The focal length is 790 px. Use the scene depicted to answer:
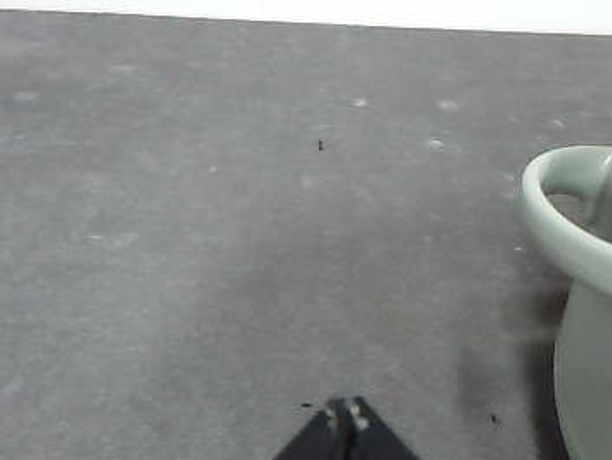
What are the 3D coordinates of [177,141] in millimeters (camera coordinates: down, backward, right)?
(-57, -517, -83)

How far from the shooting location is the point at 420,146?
1.698ft

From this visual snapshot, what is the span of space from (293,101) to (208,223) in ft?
0.60

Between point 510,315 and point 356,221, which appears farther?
point 356,221

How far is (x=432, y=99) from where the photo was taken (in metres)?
0.59

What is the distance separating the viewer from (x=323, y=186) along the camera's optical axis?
465mm

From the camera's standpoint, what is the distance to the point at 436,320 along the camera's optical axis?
355 mm

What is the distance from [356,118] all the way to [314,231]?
16.0cm

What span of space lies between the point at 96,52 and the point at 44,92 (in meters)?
0.09

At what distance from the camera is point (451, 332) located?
347 millimetres

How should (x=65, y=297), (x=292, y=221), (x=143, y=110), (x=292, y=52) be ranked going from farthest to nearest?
(x=292, y=52) > (x=143, y=110) > (x=292, y=221) > (x=65, y=297)

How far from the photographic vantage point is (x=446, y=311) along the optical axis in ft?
1.18

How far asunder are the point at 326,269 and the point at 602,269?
0.22 meters

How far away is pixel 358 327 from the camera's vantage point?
34.9 centimetres

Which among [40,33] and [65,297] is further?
[40,33]

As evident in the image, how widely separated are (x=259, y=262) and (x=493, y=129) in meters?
0.23

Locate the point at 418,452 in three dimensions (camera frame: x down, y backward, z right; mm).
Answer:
(82, -286, 42)

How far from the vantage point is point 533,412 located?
30.3cm

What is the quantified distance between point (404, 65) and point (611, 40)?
217mm

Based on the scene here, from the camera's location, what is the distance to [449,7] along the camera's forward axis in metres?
0.74

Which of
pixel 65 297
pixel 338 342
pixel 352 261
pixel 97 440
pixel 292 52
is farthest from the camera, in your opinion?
pixel 292 52

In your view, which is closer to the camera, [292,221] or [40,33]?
[292,221]

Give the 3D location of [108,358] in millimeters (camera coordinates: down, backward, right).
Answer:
(53, -330, -82)
